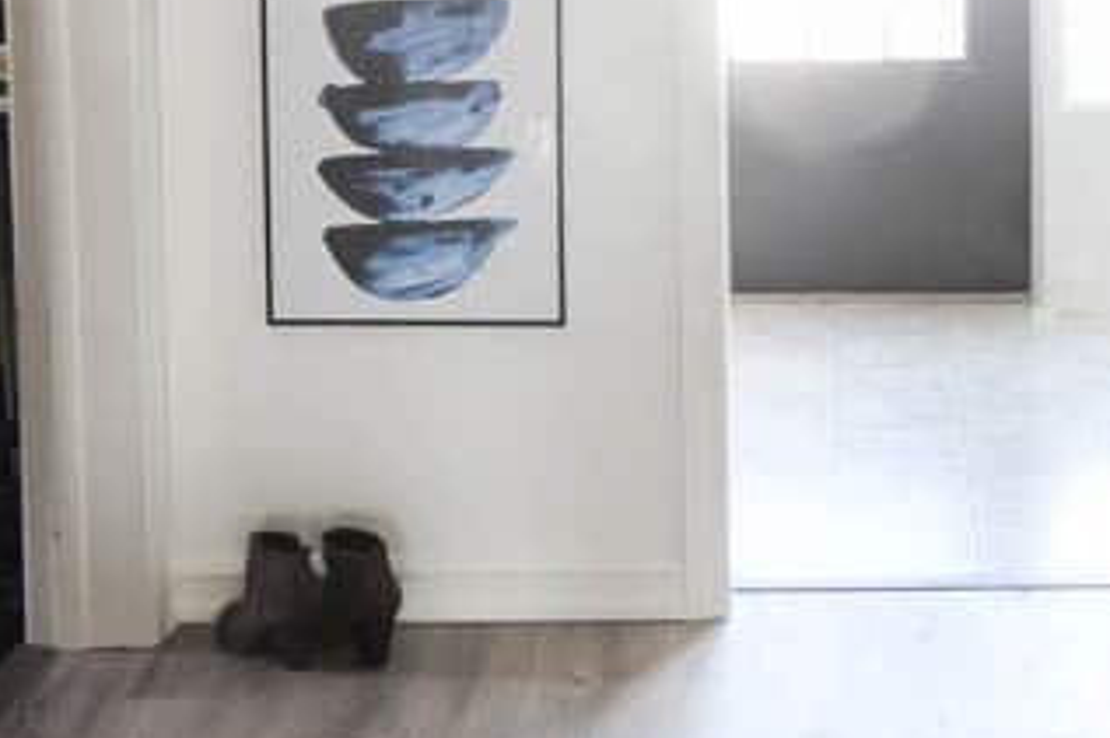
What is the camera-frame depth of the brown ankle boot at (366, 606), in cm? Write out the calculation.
Opposite edges: (359, 525), (366, 670)
True size across the view ≈ 19.8 cm
Apparent size = sqrt((366 - 359)^2 + (670 - 525)^2) = 145 px
Focal length ≈ 2710 px
Depth = focal length * true size / apparent size = 2710 * 19.8 / 145 = 370.1 cm
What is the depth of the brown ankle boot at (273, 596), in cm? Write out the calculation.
Opposite edges: (267, 527), (266, 662)
True size across the view ≈ 18.5 cm
Apparent size = sqrt((267 - 266)^2 + (662 - 527)^2) = 135 px
Depth = focal length * true size / apparent size = 2710 * 18.5 / 135 = 371.4 cm
